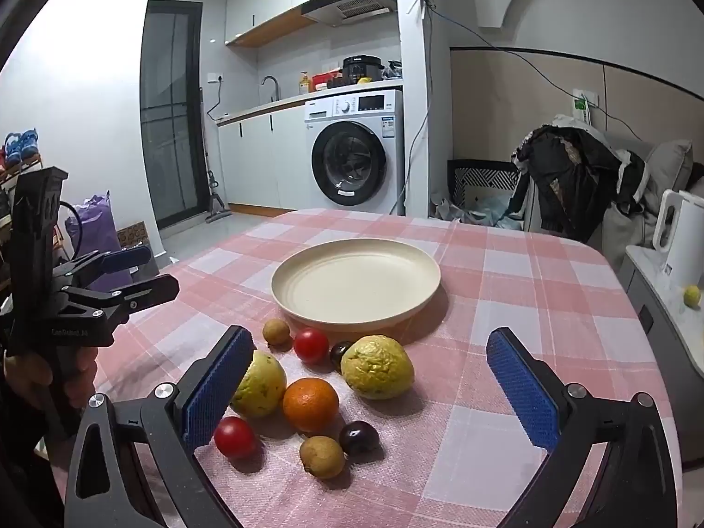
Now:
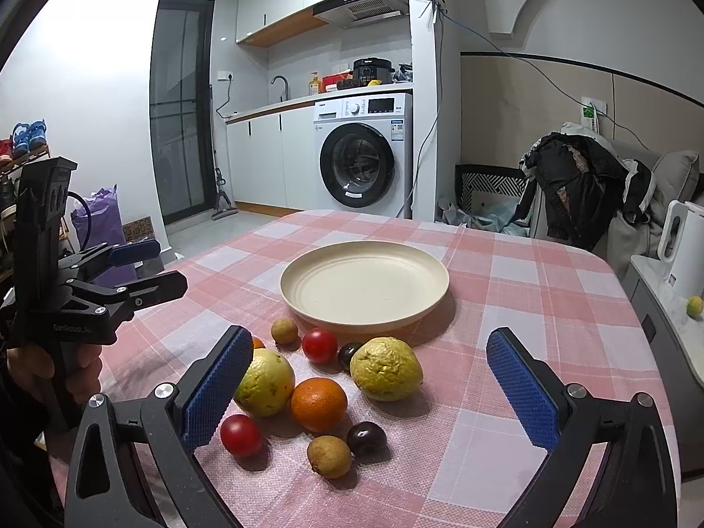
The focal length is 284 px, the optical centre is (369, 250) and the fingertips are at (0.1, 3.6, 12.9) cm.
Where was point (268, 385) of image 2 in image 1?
[259, 387]
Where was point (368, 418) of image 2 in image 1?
[360, 417]
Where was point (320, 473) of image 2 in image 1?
[313, 473]
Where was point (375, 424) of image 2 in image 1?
[367, 423]
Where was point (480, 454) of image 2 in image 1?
[476, 452]
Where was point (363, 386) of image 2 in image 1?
[354, 385]
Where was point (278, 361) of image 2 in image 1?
[269, 362]
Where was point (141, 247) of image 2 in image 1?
[132, 254]
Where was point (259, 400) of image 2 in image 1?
[251, 401]
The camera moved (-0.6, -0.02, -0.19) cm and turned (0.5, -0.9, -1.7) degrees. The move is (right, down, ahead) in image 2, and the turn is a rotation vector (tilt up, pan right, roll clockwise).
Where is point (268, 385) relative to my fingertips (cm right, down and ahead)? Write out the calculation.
Same point in image 1: (259, 387)
Lens distortion: too large to triangulate
Estimated depth ~ 16.1 cm
Right of the camera ~ -6.6 cm
Down from the camera ~ 8.8 cm
From the fingertips = (right, down, depth) - fingertips = (-6.6, 8.8, 16.1) - (0.1, 3.6, 12.9) = (-6.7, 5.2, 3.2) cm
Would closing now pinch that exact spot? no
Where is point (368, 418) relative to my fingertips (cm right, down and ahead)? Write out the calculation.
Same point in image 1: (360, 417)
Lens distortion: too large to triangulate
Estimated depth ~ 18.0 cm
Right of the camera ~ -0.1 cm
Down from the camera ~ 12.2 cm
From the fingertips = (right, down, depth) - fingertips = (-0.1, 12.2, 18.0) - (0.1, 3.6, 12.9) = (-0.2, 8.6, 5.1) cm
Would closing now pinch that exact spot? no
